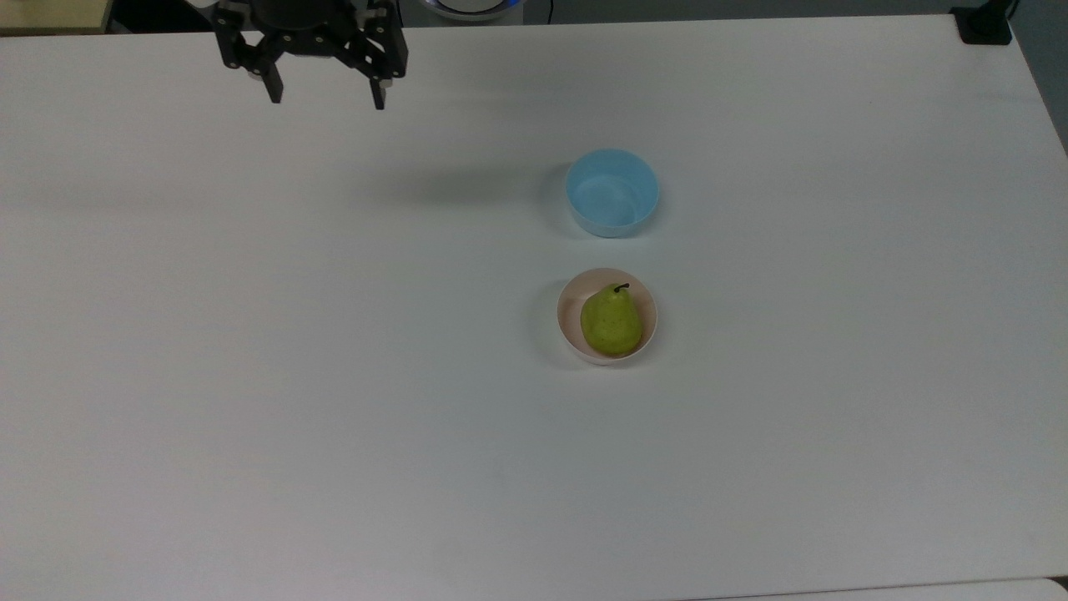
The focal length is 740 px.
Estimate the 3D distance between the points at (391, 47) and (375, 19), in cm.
2.6
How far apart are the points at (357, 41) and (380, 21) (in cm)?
4.9
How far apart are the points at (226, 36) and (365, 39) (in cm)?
11.0
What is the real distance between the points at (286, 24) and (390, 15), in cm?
8.4
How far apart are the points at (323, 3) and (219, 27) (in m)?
0.104
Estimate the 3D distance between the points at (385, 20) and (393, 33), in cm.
2.1
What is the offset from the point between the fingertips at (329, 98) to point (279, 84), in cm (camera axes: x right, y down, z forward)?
-4.3, -1.0, -0.9
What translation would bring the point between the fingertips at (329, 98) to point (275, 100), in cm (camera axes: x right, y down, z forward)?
-4.6, 0.5, -0.9
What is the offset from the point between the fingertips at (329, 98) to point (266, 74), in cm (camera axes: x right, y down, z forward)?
-4.4, -1.0, -3.7
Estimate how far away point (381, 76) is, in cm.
63.5
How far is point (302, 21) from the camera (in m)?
0.555
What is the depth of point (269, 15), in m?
0.551
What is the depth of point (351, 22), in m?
0.588
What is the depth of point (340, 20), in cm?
58.4
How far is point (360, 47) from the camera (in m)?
0.621
